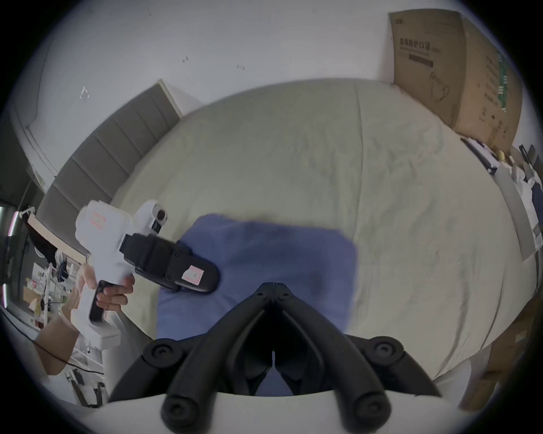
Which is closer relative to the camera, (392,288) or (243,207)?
(392,288)

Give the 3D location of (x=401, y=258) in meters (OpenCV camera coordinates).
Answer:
(0.168, 0.053, 0.158)

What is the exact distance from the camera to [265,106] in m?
0.518

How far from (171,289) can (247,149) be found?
0.331m

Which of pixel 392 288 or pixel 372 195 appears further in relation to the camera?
pixel 372 195

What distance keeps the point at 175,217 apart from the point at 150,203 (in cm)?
13.4

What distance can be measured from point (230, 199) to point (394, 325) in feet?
1.031

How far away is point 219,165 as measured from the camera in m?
0.359

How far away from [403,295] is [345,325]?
81 mm

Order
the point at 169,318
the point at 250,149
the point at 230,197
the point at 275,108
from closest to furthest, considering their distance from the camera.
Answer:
the point at 169,318, the point at 230,197, the point at 250,149, the point at 275,108

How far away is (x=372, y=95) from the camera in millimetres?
427

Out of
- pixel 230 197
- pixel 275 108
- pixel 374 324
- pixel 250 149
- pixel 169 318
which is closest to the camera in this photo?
pixel 374 324

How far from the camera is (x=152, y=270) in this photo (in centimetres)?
13.7

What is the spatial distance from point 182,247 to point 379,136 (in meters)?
0.429

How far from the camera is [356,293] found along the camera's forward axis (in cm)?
15.6

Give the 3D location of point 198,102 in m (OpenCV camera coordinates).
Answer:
(-0.526, -0.828, 0.891)

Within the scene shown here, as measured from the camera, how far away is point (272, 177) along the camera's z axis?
28.8 centimetres

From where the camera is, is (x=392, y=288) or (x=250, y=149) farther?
(x=250, y=149)

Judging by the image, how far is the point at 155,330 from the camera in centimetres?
17.7

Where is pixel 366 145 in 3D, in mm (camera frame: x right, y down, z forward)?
(197, -150, 276)

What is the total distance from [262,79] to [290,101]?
48.9 cm

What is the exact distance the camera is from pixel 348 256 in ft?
0.574

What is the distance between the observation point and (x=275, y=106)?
1.597 ft
